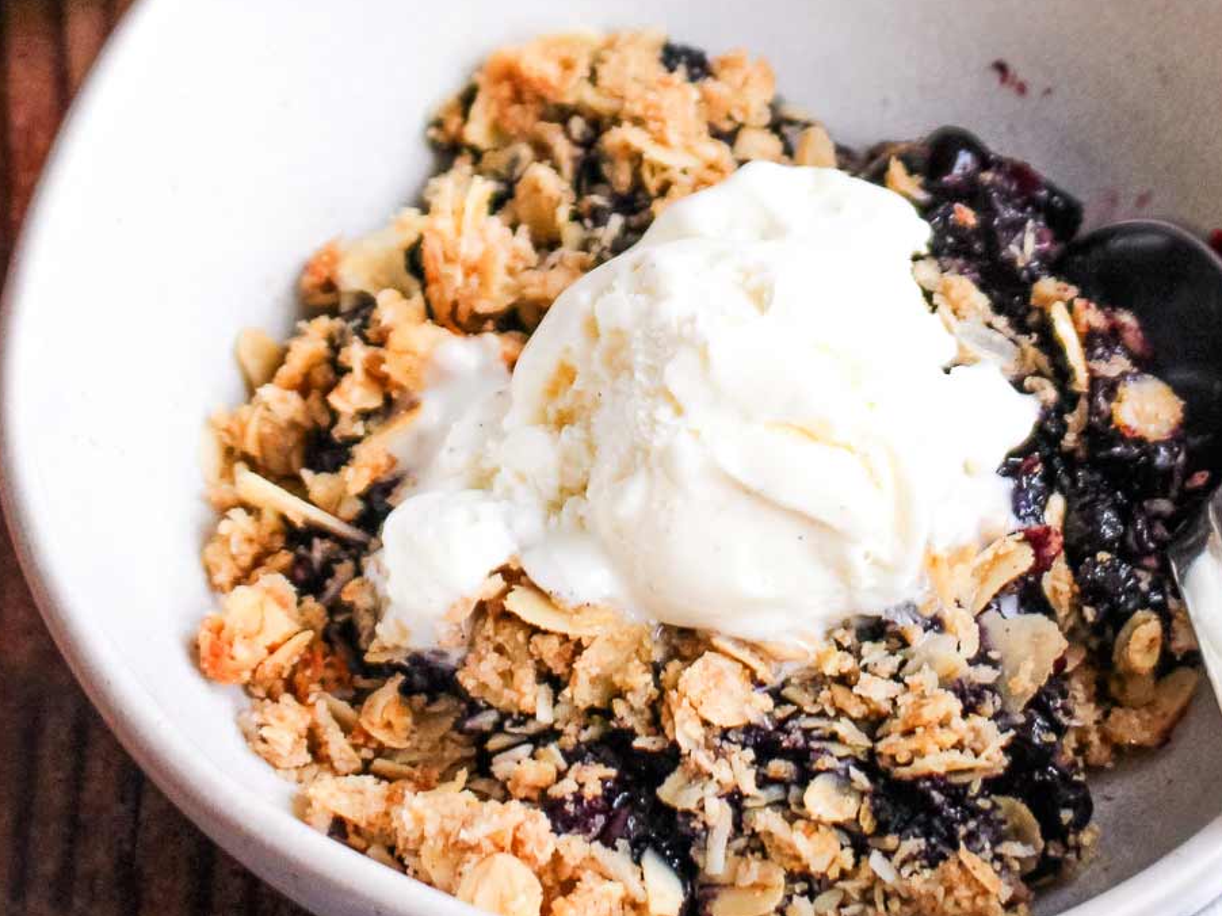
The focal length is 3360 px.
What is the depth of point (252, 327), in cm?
39.2
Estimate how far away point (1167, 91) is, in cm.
40.5
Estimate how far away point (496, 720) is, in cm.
35.4
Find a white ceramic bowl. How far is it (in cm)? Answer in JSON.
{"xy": [850, 34], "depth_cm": 42.3}
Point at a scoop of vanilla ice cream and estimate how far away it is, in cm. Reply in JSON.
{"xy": [743, 423], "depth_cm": 35.4}
